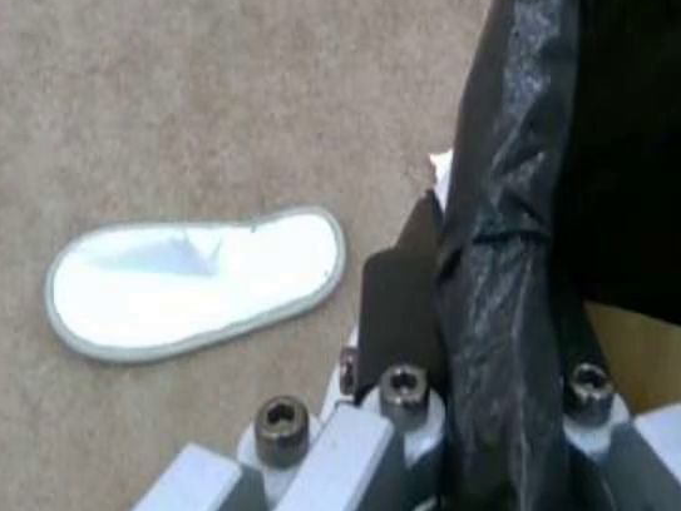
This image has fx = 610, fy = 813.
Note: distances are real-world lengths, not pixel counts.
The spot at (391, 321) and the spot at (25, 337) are 55 cm apart.
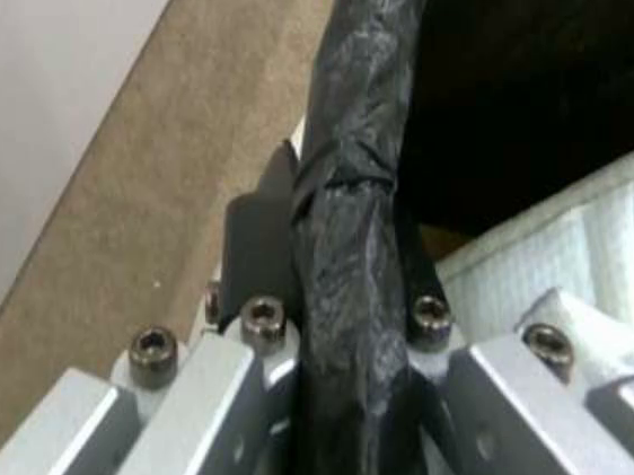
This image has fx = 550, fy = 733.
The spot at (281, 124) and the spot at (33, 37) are 28 cm apart.
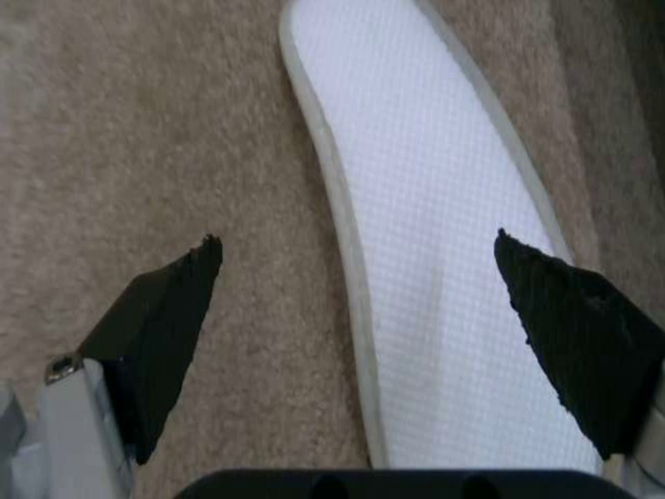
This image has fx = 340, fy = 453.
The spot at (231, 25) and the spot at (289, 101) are 4 cm apart.
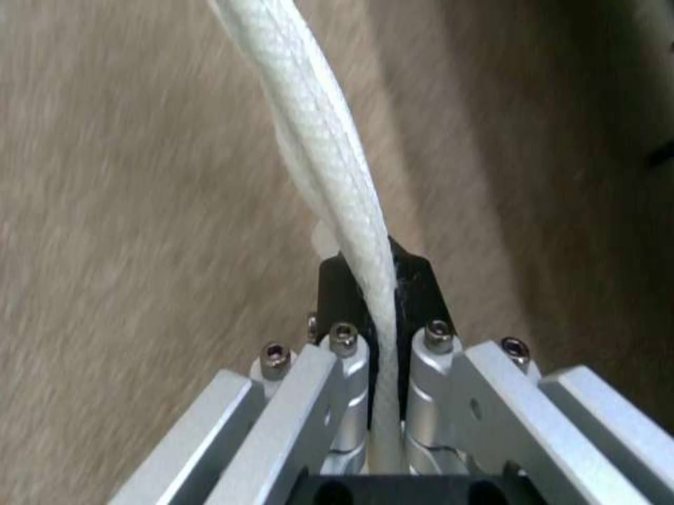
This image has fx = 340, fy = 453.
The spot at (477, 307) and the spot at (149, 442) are 27 cm apart.
